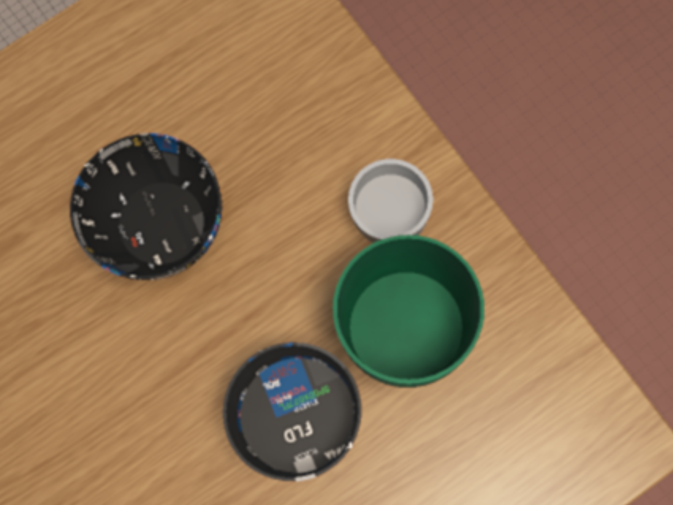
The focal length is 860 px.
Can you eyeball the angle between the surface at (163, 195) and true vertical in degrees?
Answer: about 90°
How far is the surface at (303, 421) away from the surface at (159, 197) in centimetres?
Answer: about 21 centimetres
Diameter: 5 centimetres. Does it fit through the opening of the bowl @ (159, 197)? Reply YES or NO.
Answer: YES
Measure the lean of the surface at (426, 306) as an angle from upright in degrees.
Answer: about 90°
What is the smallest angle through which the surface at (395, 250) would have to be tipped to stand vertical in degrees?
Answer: about 3°
